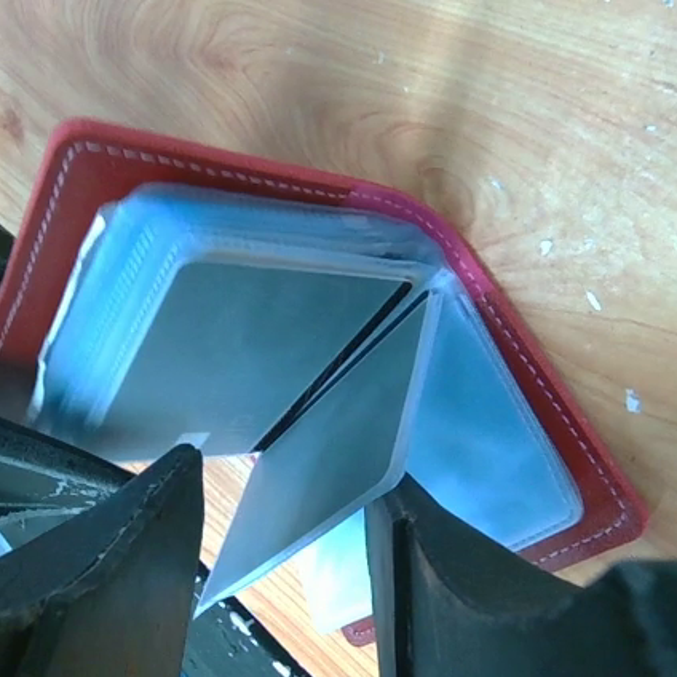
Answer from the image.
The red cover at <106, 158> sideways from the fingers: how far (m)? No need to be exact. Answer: left: 0.03
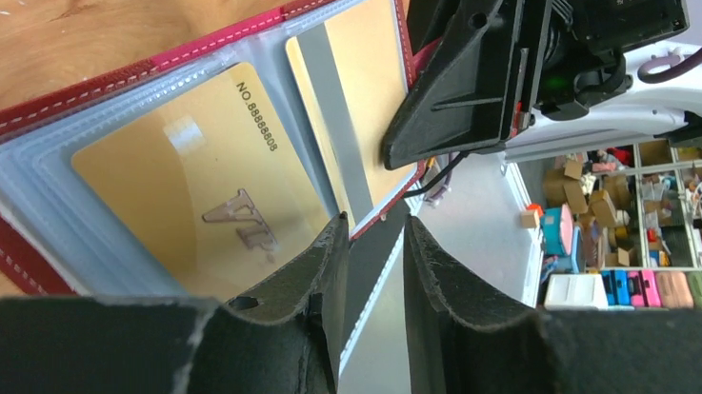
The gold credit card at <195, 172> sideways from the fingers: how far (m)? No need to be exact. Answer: left: 0.06
